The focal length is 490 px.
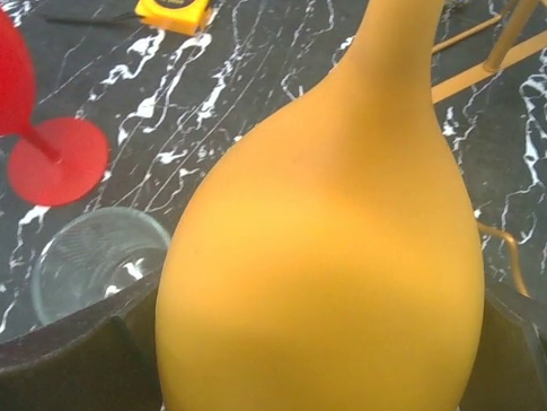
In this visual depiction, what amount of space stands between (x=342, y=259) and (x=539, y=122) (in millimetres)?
366

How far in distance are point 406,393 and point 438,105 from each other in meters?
0.336

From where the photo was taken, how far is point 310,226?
3.01 inches

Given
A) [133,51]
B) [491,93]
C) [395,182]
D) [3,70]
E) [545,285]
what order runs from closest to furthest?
1. [395,182]
2. [3,70]
3. [545,285]
4. [491,93]
5. [133,51]

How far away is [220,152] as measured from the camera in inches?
15.05

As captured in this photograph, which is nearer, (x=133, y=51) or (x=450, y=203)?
(x=450, y=203)

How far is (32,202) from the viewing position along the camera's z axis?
1.241ft

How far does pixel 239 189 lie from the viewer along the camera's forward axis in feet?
0.275

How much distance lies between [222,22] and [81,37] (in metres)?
0.120

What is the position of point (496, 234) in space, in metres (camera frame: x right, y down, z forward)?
(0.162, 0.021, 0.340)

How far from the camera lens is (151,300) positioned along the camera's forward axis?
4.55 inches

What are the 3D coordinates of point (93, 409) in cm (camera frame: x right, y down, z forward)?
(-3.1, 3.6, 8.9)

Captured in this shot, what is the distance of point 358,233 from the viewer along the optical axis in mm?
76

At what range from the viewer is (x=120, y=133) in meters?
0.395

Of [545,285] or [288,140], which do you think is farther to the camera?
[545,285]

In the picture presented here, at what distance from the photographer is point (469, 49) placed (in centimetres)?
40.1

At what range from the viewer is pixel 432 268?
0.081 metres

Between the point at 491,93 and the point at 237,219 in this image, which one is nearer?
the point at 237,219

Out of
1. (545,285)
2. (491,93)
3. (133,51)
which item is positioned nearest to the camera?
(545,285)

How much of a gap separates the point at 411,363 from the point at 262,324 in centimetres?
2.8

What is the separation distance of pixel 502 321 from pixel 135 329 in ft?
0.248

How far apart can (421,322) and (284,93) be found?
1.095 feet

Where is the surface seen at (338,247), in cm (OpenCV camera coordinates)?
(1.0, 0.7, 7.6)
